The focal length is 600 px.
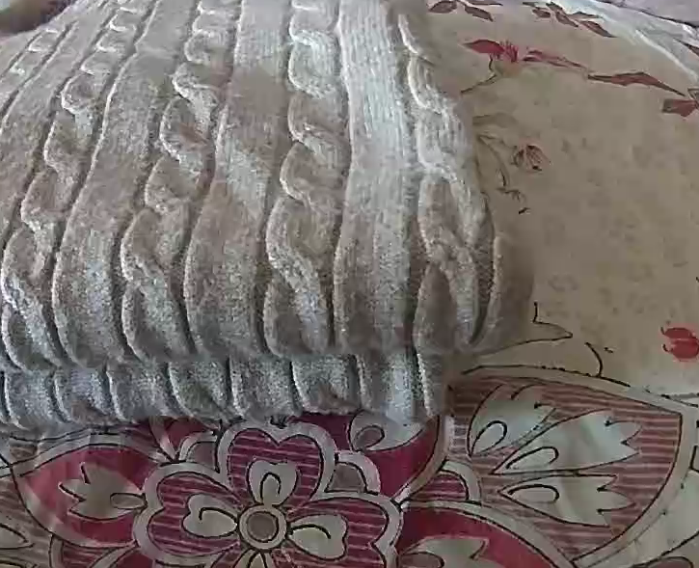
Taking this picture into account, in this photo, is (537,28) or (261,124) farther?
(537,28)

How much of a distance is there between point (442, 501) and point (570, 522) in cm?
2.7

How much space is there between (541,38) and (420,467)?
0.733 feet

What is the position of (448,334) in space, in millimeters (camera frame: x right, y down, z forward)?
(17, 8, 98)

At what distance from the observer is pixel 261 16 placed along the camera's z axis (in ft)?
0.502

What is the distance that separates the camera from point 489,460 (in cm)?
11.5

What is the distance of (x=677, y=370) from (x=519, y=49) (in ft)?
0.564

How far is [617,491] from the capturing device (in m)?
0.109

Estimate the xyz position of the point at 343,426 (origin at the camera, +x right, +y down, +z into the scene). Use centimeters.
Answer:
(-0.1, 3.0, 12.3)

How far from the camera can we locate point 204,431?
0.402 ft

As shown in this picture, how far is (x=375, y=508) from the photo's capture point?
4.30 inches

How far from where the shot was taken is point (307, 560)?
0.102 m

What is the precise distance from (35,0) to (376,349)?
0.282m

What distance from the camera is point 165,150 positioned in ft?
0.386

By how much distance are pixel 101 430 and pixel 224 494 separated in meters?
0.033

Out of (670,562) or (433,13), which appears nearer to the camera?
(670,562)

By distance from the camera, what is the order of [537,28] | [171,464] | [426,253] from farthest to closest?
[537,28] → [171,464] → [426,253]

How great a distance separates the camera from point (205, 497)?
111 millimetres

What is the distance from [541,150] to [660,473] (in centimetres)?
11.7

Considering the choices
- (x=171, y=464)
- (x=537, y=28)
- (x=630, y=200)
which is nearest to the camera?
(x=171, y=464)

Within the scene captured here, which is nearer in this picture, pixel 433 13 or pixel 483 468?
pixel 483 468

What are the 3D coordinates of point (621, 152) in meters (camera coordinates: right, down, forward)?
(0.095, -0.050, 0.193)

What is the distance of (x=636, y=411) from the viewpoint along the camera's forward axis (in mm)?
121
